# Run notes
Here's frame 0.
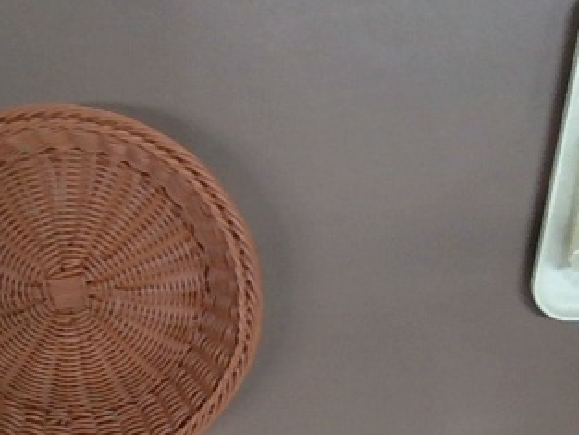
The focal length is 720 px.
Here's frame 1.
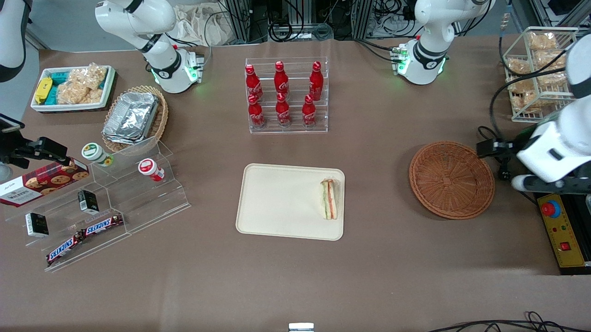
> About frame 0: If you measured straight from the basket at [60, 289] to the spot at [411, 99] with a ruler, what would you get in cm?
roughly 30.5 cm
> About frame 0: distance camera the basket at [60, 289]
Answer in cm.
roughly 54.5 cm
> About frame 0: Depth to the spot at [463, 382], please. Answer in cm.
roughly 63.5 cm
